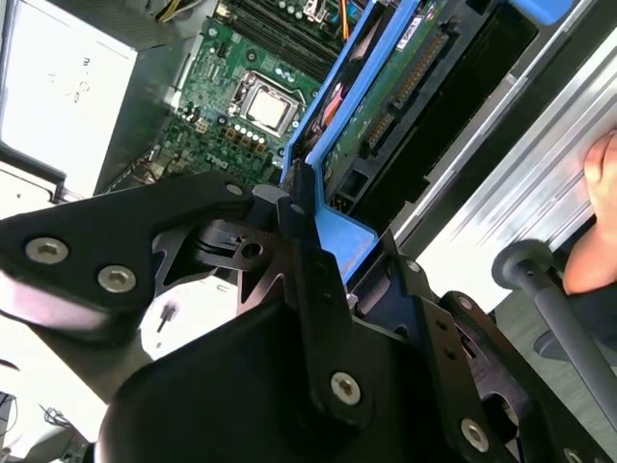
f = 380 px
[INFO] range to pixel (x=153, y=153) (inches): 17
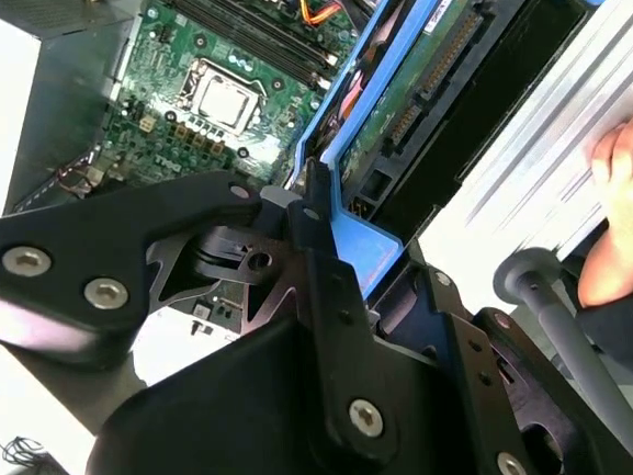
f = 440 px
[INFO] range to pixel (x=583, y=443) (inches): 3
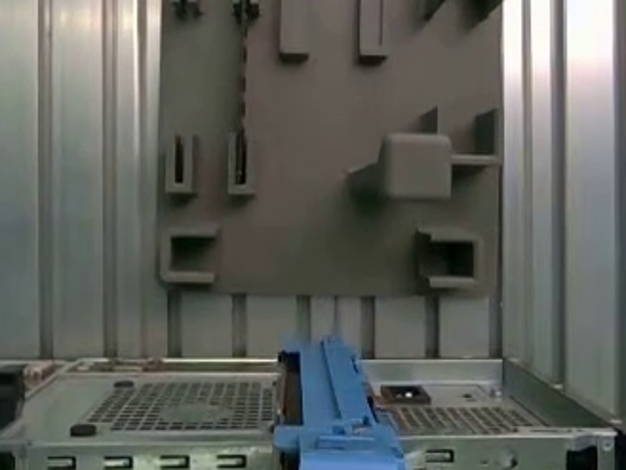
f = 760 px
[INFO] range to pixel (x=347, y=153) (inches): 18
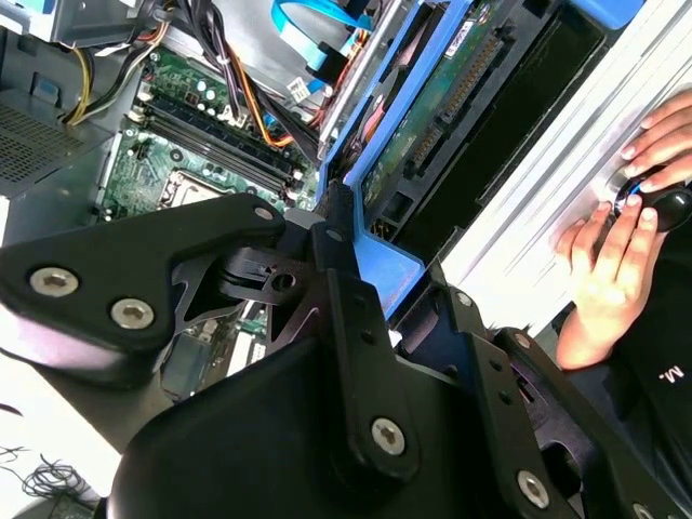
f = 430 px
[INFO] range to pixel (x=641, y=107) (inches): 16
